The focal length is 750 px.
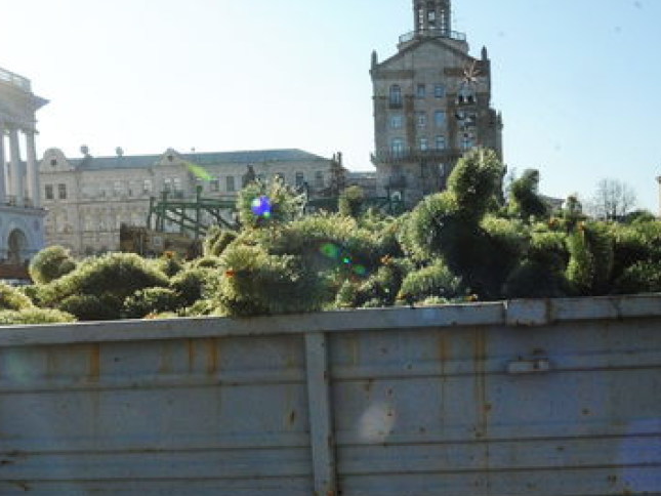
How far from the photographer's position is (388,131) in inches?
2787

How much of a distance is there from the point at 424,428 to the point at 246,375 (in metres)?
0.78

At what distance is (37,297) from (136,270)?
703 mm

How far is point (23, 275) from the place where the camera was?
19267 millimetres

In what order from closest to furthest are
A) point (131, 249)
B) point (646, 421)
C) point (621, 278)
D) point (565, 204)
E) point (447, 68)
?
point (646, 421)
point (621, 278)
point (565, 204)
point (131, 249)
point (447, 68)

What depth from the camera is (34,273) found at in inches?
252

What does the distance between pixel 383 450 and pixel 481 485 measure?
420mm

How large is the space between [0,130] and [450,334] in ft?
216

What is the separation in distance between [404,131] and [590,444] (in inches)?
2714

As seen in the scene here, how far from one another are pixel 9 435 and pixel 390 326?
1.79 metres

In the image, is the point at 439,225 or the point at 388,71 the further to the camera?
the point at 388,71

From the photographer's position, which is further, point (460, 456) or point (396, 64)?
point (396, 64)

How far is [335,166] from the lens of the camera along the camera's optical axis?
23.0 metres

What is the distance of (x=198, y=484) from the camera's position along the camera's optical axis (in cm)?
319

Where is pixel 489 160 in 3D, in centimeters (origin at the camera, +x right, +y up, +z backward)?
(93, 51, -442)

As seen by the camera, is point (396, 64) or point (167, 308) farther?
point (396, 64)

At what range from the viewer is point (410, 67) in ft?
233

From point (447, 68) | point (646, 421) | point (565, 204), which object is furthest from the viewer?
point (447, 68)

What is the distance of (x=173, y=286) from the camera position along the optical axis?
17.4ft

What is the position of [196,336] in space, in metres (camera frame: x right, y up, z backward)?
(-0.57, -0.38, -3.21)

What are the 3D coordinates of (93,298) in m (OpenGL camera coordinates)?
(-1.50, -0.33, -4.80)

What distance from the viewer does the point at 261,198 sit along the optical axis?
14.6 feet

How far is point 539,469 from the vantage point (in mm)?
2960
